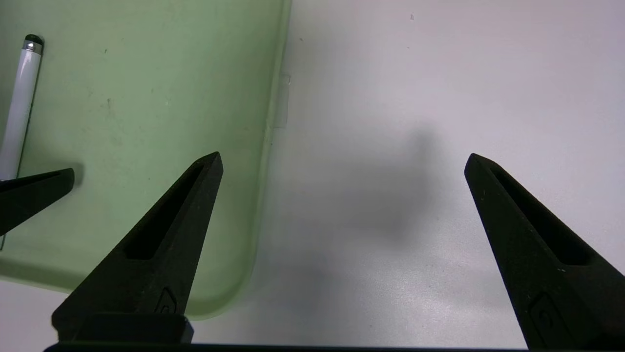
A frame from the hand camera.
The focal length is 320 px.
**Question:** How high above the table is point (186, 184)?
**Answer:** 0.086 metres

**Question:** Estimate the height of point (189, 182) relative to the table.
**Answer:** 0.085 metres

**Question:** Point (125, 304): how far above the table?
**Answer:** 0.121 metres

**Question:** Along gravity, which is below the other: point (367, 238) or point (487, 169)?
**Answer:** Point (367, 238)

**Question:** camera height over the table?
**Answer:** 0.179 metres

